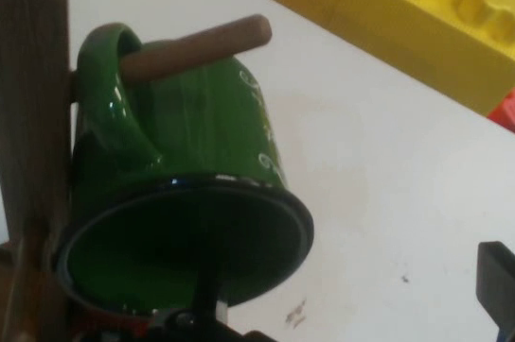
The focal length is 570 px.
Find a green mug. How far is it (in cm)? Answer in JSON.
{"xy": [180, 193], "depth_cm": 16.9}
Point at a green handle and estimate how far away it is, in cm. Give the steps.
Pixel: (104, 98)
Edges: (101, 26), (125, 169)
Size in the image = sqrt((125 - 101)^2 + (169 - 26)^2) = 145 px
Actual size ≈ 4.4 cm
Distance from the camera = focal length * actual size / size in the image = 570 * 4.4 / 145 = 17.3 cm
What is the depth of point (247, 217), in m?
0.224
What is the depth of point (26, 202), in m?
0.199
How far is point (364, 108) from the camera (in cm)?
57.9
